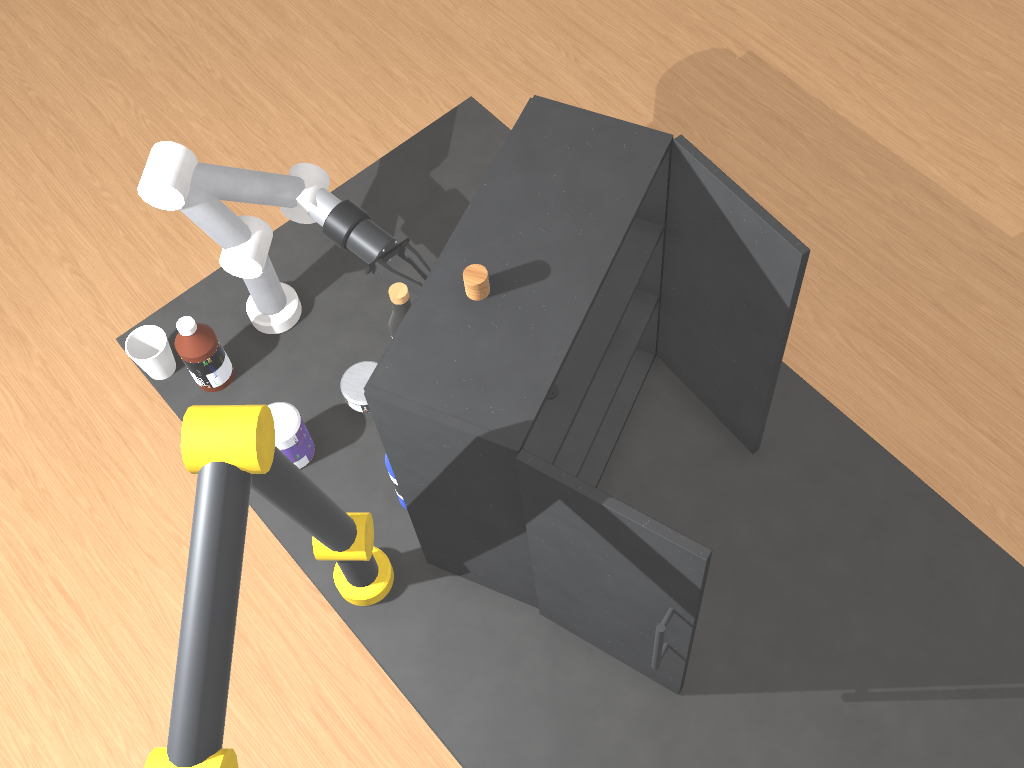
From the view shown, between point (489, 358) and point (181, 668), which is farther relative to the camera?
point (489, 358)

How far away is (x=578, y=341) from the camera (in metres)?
1.573

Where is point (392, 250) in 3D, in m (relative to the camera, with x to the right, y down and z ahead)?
(-0.201, -0.224, 1.963)

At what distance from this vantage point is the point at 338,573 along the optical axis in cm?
179.1

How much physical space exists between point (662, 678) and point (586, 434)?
1.199ft

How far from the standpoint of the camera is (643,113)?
3245mm

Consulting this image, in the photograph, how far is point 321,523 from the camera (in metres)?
1.468

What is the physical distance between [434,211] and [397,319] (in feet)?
1.269

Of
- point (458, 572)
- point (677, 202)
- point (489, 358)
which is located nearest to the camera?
point (489, 358)

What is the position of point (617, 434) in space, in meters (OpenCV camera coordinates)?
(0.171, 0.082, 1.900)

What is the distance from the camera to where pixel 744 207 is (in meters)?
1.450

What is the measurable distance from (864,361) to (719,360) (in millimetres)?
1168

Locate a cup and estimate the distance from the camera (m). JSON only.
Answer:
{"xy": [151, 351], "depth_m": 2.030}

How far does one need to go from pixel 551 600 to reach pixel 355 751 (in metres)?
0.976

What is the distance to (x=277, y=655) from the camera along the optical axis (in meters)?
2.558

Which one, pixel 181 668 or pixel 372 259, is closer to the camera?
pixel 181 668

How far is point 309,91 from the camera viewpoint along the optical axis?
3.374 meters

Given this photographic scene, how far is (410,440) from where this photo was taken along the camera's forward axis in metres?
1.412
